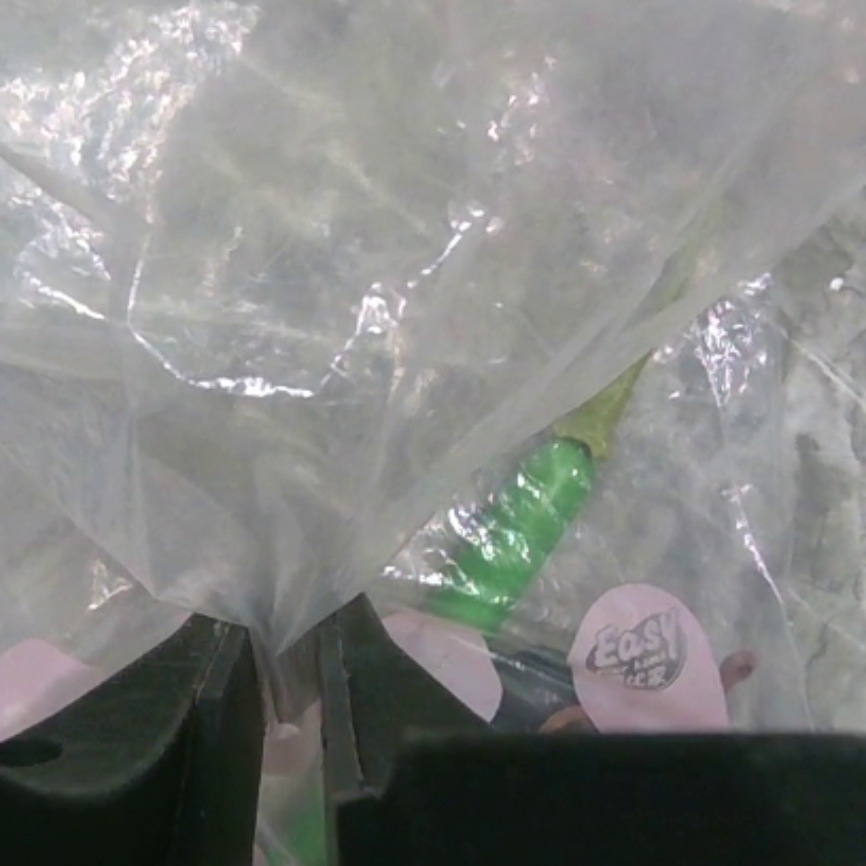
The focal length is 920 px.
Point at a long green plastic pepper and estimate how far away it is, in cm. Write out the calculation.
Pixel: (493, 565)
Endpoints: (456, 620), (632, 365)
Span in the image = sqrt((632 - 456)**2 + (620 - 365)**2) = 310 px
True span ~ 5.9 cm
Distance = focal length * true span / span in the image = 920 * 5.9 / 310 = 17.5 cm
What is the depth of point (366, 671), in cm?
9.7
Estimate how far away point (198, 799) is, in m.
0.072
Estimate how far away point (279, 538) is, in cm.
18.3
